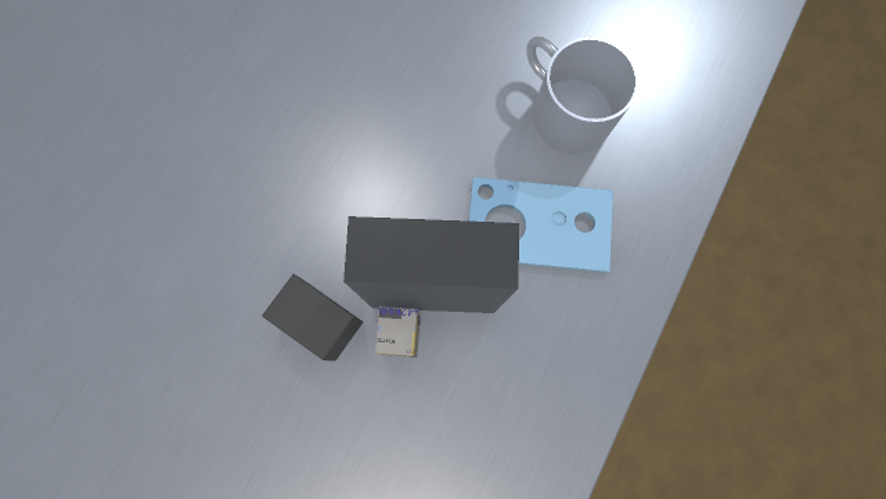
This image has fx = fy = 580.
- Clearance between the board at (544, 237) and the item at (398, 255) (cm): 0.6
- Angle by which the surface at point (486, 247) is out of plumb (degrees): 90
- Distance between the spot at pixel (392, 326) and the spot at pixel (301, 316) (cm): 8.7
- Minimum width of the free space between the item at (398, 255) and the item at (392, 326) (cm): 0.6
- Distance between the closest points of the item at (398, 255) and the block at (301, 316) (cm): 1.6
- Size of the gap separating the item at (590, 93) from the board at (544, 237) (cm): 4.0
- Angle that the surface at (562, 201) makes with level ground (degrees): 0
